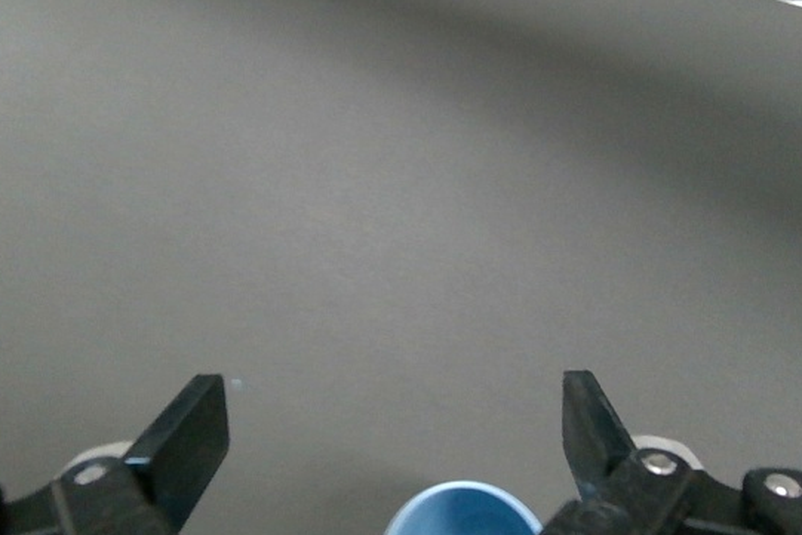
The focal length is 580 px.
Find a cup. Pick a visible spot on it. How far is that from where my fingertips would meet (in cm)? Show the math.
Where the fingertips would meet: pixel (397, 410), depth ~ 16.4 cm
Cup: pixel (460, 512), depth ~ 23.8 cm
Forward = object depth - fingertip depth = 23.8 - 16.4 = 7.4 cm
Right of the fingertips ~ 2.2 cm
Down from the fingertips ~ 7.1 cm
Distance = sqrt(forward**2 + right**2 + down**2) = sqrt(7.4**2 + 2.2**2 + 7.1**2) = 10.5 cm
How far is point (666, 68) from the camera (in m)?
0.470
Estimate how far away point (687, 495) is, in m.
0.097
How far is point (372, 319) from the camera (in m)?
0.420
